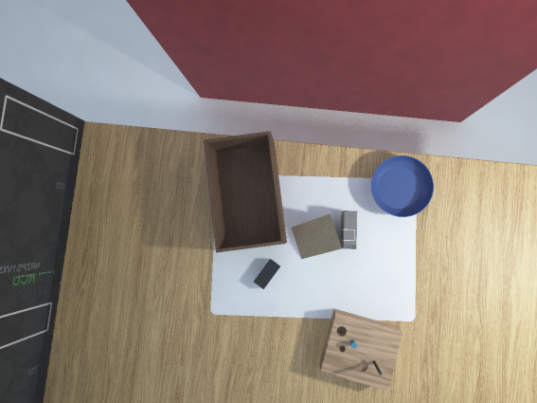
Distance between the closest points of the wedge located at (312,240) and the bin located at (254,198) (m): 0.012
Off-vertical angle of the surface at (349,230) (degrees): 90
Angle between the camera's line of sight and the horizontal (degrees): 82
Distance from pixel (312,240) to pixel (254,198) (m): 0.140
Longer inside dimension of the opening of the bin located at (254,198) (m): 0.190
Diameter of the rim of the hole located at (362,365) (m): 0.020
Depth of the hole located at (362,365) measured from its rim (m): 0.006
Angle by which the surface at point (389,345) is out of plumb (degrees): 90
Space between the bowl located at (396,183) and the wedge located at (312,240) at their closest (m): 0.090
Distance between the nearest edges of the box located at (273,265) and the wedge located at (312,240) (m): 0.042
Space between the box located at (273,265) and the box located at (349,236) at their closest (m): 0.121
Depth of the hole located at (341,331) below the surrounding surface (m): 0.018
